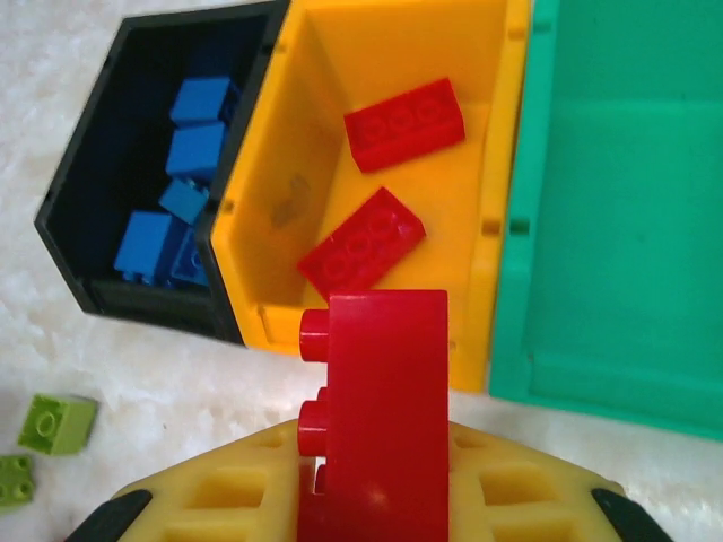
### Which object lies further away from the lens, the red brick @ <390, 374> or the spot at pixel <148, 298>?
spot at pixel <148, 298>

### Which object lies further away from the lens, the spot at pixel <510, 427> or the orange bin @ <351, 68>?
orange bin @ <351, 68>

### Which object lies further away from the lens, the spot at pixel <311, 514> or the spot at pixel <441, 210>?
spot at pixel <441, 210>

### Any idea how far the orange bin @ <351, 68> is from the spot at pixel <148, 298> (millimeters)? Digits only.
172

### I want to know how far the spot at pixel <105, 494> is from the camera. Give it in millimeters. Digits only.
263

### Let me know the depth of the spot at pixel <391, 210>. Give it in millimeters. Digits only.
235

